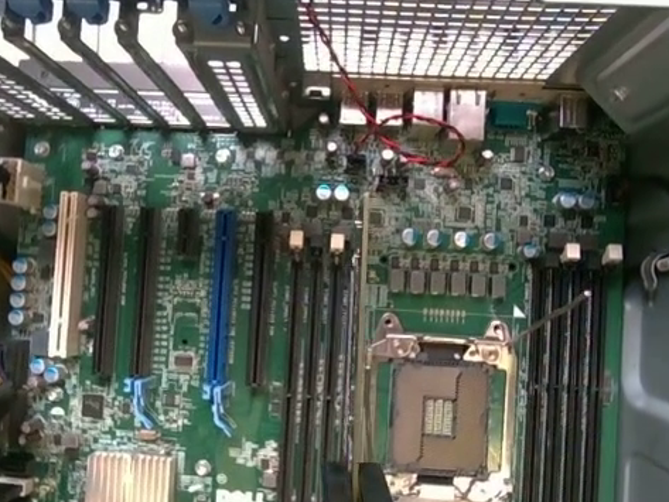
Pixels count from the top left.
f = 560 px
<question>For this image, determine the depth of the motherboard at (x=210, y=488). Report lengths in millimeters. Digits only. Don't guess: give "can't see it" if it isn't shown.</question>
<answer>286</answer>
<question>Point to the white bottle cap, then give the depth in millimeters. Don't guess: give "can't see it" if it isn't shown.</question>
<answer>can't see it</answer>
